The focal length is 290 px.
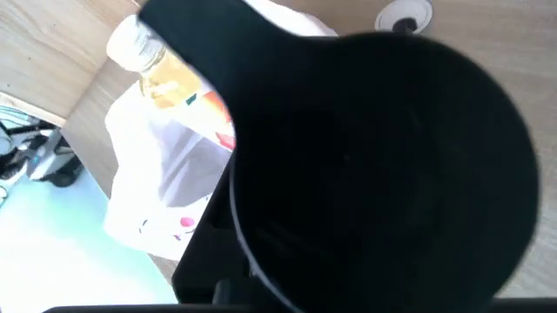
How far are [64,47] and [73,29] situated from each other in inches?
1.57

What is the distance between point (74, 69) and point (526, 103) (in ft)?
2.479

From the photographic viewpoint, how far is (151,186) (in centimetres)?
35.7

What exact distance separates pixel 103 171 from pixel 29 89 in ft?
0.938

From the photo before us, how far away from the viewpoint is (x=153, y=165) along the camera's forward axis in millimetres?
374

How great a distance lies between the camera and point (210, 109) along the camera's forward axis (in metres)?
0.255

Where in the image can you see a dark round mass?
(383, 174)

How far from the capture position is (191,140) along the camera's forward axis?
15.21 inches

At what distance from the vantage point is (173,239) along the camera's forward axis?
0.283 m

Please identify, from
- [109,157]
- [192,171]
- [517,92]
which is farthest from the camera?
[109,157]

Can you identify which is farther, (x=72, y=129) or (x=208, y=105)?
(x=72, y=129)

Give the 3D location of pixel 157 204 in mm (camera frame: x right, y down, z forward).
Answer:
(-148, 61, 349)

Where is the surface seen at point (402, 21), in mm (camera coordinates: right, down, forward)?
(149, -161, 339)

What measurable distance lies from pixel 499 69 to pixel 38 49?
2.445ft

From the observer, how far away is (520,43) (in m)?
0.266

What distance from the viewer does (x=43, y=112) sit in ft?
1.975

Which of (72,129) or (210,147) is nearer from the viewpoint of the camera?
(210,147)

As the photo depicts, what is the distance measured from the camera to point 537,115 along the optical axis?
236mm
